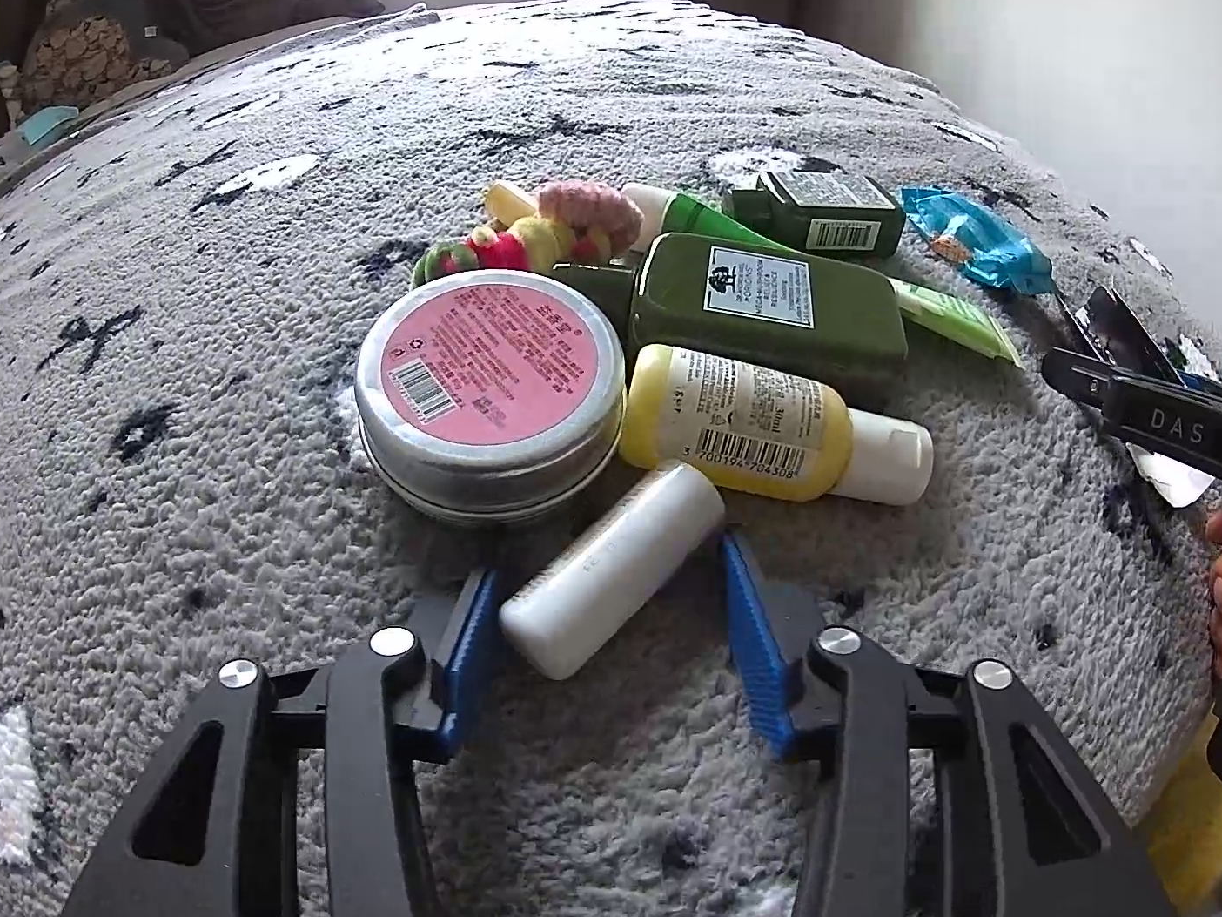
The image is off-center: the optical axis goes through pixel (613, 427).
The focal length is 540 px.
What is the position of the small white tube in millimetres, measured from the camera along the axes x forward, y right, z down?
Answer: (99, -1, 31)
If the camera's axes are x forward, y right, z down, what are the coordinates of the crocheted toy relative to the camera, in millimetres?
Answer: (166, -18, -57)
